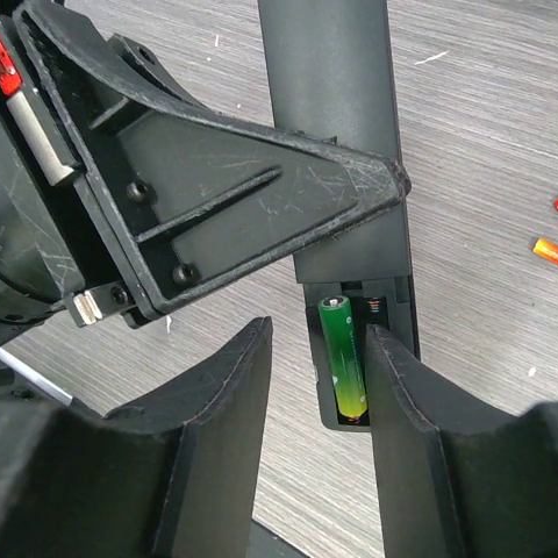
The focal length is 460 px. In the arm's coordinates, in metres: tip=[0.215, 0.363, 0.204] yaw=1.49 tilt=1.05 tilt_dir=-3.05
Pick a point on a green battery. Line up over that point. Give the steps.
Green battery: at (335, 308)
Spot straight below the gripper: (317, 333)
Gap right in the picture: about 0.008 m
Gap up in the picture: about 0.008 m
Picture right, in the arm's axes = (cos(yaw), sin(yaw)) = (cos(1.49), sin(1.49)) = (0.081, 0.997)
Picture up, in the arm's axes = (-sin(yaw), cos(yaw)) = (-0.997, 0.081)
Move = gap right * picture right + gap up * picture up = 0.008 * (0.081, 0.997) + 0.008 * (-0.997, 0.081) = (-0.007, 0.009) m
Goal = tip + move = (0.215, 0.363) + (-0.007, 0.009) = (0.208, 0.372) m
Distance to move = sqrt((-0.007)^2 + 0.009^2) = 0.011 m
Lined up to begin with (within 0.02 m)? 0.011 < 0.02, so yes
